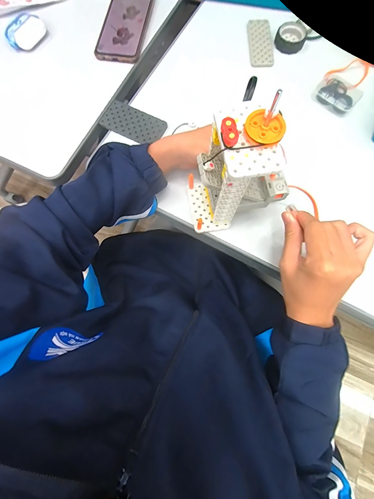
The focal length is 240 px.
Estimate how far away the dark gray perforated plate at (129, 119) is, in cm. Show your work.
Edges: (105, 111), (161, 137)
Physical size ≈ 9.8 cm
Size in the image = sqrt((161 - 105)^2 + (137 - 111)^2) = 62 px
Distance from the camera = focal length * physical size / size in the image = 240 * 9.8 / 62 = 37.9 cm
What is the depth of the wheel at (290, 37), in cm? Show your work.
Edges: (290, 21), (290, 54)
Physical size ≈ 5.6 cm
Size in the image = 54 - 21 = 33 px
Distance from the camera = focal length * physical size / size in the image = 240 * 5.6 / 33 = 40.7 cm
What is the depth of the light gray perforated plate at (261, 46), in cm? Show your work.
Edges: (258, 19), (263, 67)
Physical size ≈ 8.3 cm
Size in the image = sqrt((263 - 258)^2 + (67 - 19)^2) = 48 px
Distance from the camera = focal length * physical size / size in the image = 240 * 8.3 / 48 = 41.5 cm
